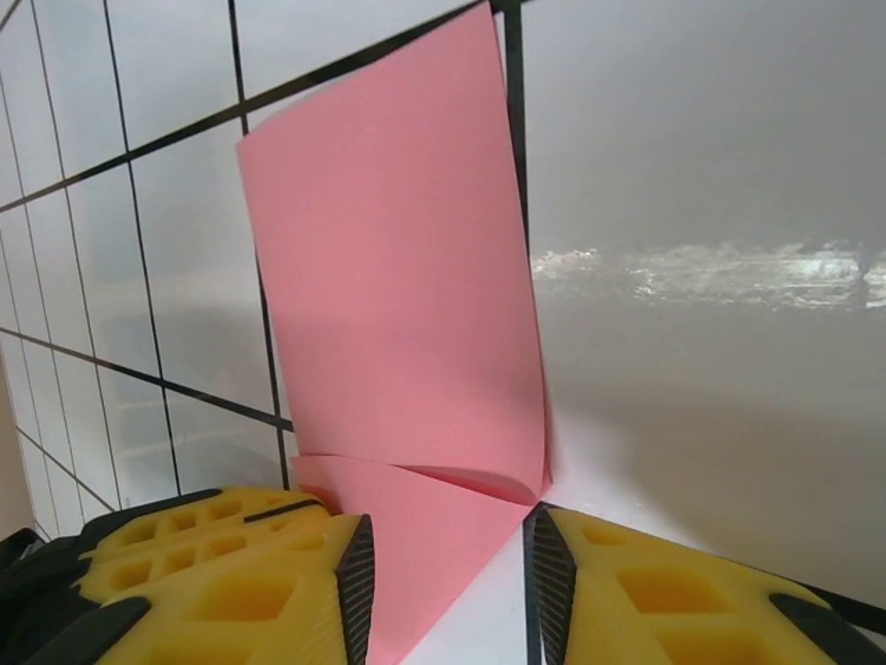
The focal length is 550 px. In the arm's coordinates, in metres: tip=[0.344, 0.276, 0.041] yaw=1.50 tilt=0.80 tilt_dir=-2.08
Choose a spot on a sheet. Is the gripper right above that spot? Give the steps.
Sheet: at (396, 277)
Spot straight below the gripper: (545, 487)
Offset right in the image ~ -0.041 m
Offset up in the image ~ 0.043 m
Image right, in the arm's axes = (cos(yaw), sin(yaw)) = (cos(1.50), sin(1.50)) = (0.071, 0.997)
Image up, in the arm's axes = (-sin(yaw), cos(yaw)) = (-0.997, 0.071)
Move = offset right * image right + offset up * image up = -0.041 * (0.071, 0.997) + 0.043 * (-0.997, 0.071) = (-0.046, -0.038) m
Goal = tip + move = (0.344, 0.276) + (-0.046, -0.038) = (0.298, 0.238) m
Length of the move = sqrt((-0.046)**2 + (-0.038)**2) = 0.060 m
Lined up (within 0.02 m)? 0.060 >= 0.02, so no
